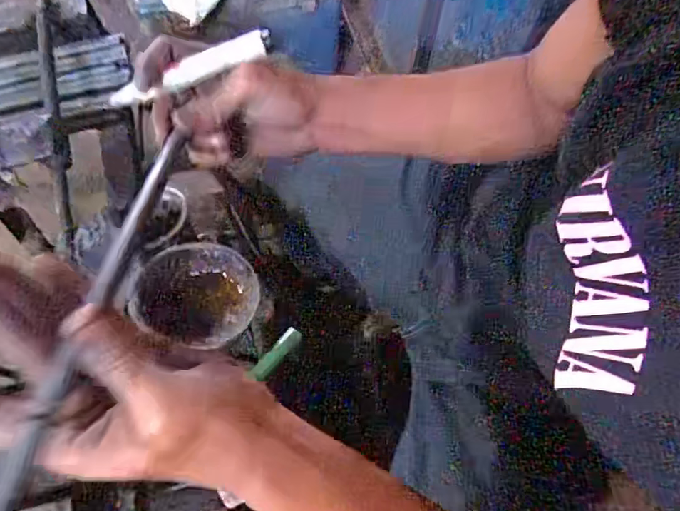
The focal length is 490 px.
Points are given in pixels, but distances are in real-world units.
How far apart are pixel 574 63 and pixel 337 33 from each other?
1095 mm

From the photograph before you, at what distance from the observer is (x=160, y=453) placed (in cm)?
21.4

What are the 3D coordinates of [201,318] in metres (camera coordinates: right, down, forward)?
(-0.146, 0.067, 0.520)

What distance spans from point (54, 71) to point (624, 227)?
67.7 cm

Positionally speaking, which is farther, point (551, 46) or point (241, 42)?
point (551, 46)

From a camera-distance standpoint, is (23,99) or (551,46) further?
(23,99)

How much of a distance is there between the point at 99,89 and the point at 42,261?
1.622 ft

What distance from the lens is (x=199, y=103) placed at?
33.6cm

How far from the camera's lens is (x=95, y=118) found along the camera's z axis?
2.124 feet

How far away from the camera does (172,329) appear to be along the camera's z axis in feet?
1.633

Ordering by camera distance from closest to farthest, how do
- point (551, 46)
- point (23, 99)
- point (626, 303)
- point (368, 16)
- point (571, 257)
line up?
point (626, 303), point (571, 257), point (551, 46), point (23, 99), point (368, 16)

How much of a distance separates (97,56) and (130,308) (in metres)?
0.370

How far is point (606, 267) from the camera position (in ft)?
1.020

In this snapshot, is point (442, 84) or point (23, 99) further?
point (23, 99)

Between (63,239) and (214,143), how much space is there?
263mm

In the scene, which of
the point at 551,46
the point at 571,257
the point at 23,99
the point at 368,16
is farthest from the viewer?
the point at 368,16

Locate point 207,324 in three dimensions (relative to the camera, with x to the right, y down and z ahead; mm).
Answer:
(-139, 72, 518)

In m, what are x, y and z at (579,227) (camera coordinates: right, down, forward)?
(0.152, -0.018, 0.314)

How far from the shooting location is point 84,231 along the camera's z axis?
51.1 centimetres

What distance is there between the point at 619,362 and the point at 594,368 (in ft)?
0.046

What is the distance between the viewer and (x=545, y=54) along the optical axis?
393mm

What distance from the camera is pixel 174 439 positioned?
21.4cm

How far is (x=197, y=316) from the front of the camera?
519mm
